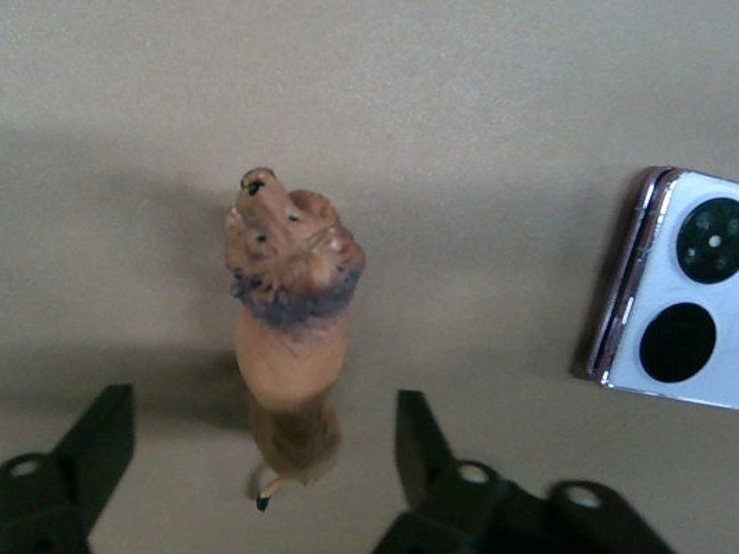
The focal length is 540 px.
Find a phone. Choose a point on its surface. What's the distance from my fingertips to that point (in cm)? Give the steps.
Where the fingertips would meet: pixel (265, 430), depth ≈ 16.4 cm
Phone: pixel (671, 311), depth ≈ 19.5 cm
Ahead = object depth - fingertip depth = 19.5 - 16.4 = 3.1 cm
Right of the fingertips ≈ 14.7 cm
Down from the fingertips ≈ -3.1 cm
Distance = √(ahead² + right² + down²) = √(3.1² + 14.7² + (-3.1)²) = 15.3 cm
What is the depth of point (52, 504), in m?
0.093
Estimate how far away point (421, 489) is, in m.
0.122
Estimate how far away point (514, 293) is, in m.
0.201
